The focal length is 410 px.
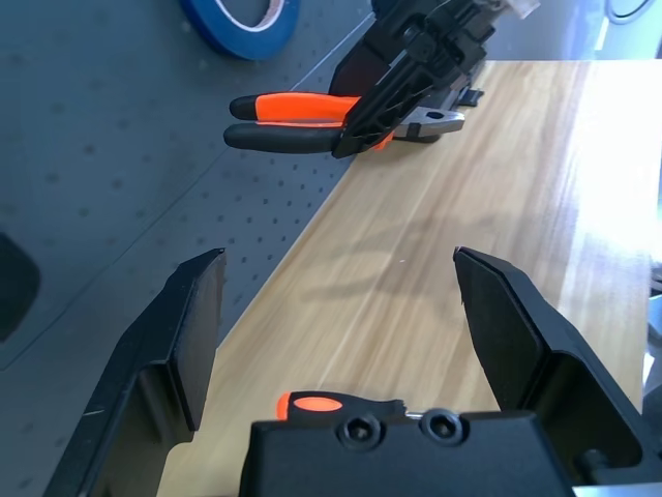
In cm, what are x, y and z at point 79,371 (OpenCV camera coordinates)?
(-15.7, 7.5, 25.5)

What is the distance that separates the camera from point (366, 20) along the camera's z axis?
0.38m

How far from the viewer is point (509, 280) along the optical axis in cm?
10.3

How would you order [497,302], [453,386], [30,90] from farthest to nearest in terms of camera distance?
[453,386] → [30,90] → [497,302]

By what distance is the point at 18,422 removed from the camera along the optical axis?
235mm

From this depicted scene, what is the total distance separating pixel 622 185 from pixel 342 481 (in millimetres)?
430

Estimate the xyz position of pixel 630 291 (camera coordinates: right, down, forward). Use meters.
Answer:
(0.222, 0.030, 0.300)

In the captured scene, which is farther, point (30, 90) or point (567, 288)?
point (567, 288)

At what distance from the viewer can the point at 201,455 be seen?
0.29m

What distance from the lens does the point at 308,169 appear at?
0.37 m

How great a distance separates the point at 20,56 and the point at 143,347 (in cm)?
19.7

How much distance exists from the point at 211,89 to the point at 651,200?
1.239ft

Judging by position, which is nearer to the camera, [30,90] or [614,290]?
[30,90]

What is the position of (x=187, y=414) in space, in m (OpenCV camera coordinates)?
(-0.031, 0.035, 0.088)

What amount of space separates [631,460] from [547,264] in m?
0.30

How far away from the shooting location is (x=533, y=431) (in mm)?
61

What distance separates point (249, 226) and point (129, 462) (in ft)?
0.89

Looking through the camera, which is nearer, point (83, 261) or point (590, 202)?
point (83, 261)

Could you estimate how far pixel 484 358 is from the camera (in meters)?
0.11

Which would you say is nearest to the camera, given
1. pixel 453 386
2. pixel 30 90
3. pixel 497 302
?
pixel 497 302

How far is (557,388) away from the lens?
0.09 metres

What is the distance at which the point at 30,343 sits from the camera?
9.05 inches

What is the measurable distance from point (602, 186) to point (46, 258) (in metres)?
0.45
